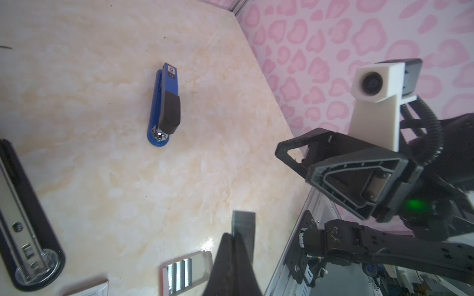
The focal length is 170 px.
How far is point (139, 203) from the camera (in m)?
0.25
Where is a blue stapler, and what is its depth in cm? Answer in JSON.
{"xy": [165, 114], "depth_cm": 25.3}
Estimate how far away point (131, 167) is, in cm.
25.8
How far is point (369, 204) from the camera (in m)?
0.16
